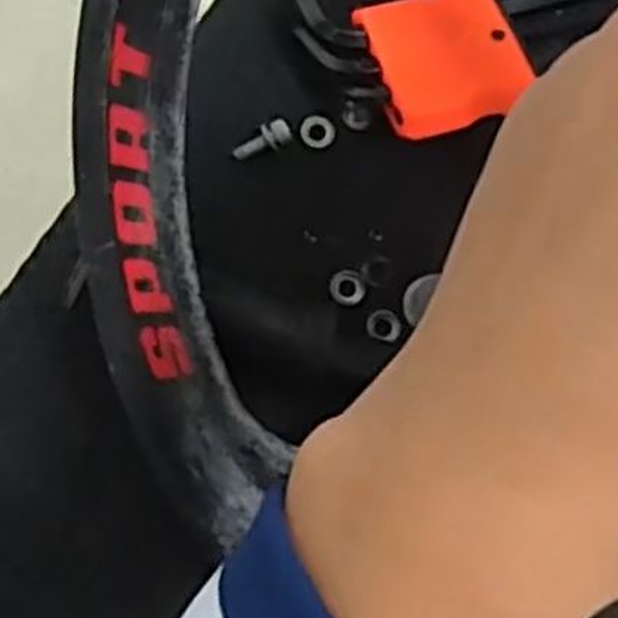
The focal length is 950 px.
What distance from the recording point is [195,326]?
28.6 cm

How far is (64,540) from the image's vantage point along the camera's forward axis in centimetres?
32.2

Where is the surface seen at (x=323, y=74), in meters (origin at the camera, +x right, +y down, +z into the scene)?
(0.005, -0.088, 0.349)

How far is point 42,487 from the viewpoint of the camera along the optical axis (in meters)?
0.32

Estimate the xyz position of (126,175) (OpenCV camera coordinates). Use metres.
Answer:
(-0.053, -0.038, 0.266)

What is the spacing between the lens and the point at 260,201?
34.1 centimetres

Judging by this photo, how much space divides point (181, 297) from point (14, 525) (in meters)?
0.10

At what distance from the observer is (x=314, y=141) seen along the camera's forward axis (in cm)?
34.4

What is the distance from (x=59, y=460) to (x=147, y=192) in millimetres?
107

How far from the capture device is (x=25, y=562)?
1.045ft

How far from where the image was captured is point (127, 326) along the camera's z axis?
280 mm

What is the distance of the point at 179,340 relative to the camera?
0.950ft

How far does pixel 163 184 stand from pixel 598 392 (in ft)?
0.51

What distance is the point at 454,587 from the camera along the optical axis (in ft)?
0.50

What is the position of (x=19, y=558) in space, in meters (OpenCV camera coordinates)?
(-0.096, 0.081, 0.319)
